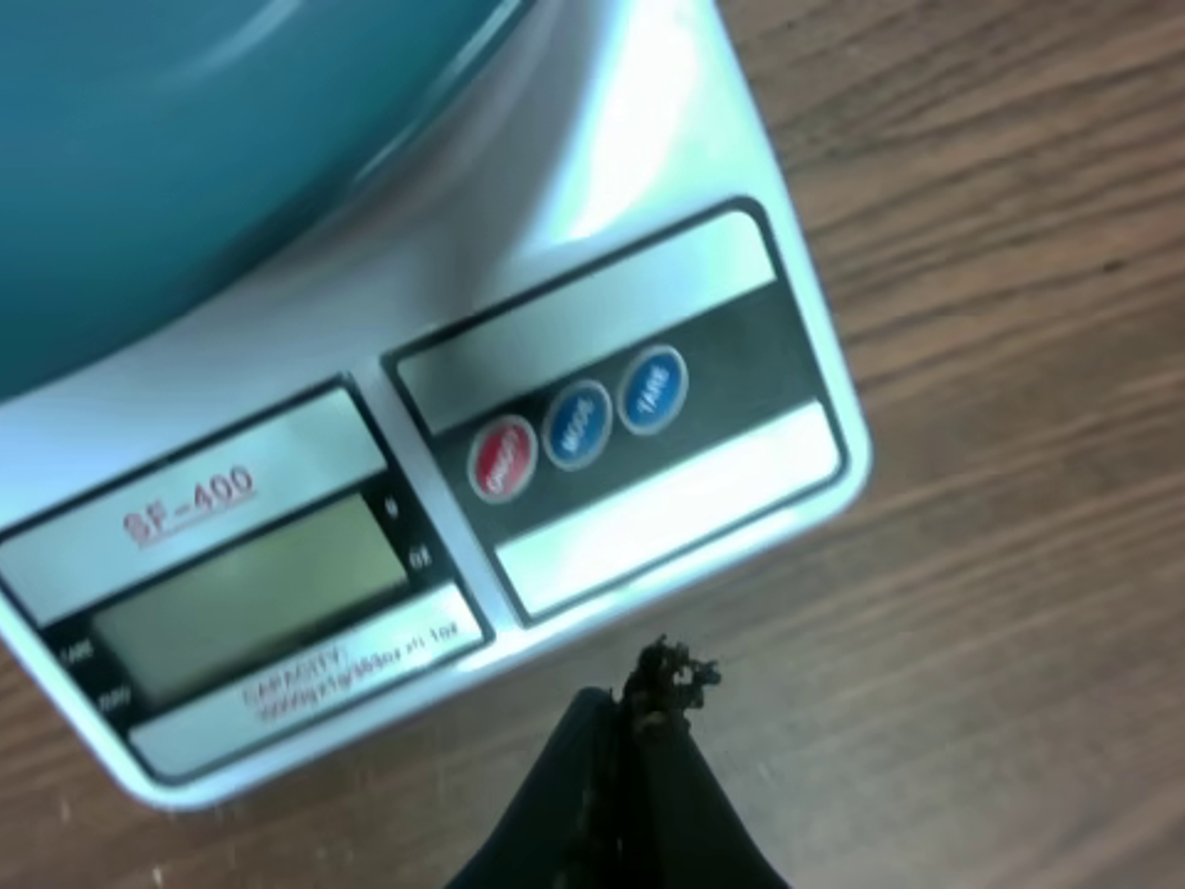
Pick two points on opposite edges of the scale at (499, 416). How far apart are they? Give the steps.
Real span ≈ 15.3 cm
Edges: (43, 687), (785, 193)
Apparent span = sqrt((785 - 43)^2 + (687 - 193)^2) = 891 px
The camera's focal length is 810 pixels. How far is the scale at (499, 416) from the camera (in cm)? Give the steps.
Distance from the camera = focal length * real span / apparent span = 810 * 15.3 / 891 = 13.9 cm
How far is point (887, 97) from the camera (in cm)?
15.4
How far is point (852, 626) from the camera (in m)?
0.172
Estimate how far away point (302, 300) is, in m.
0.127
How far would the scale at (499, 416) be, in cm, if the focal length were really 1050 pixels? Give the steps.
Distance from the camera = focal length * real span / apparent span = 1050 * 15.3 / 891 = 18.0 cm
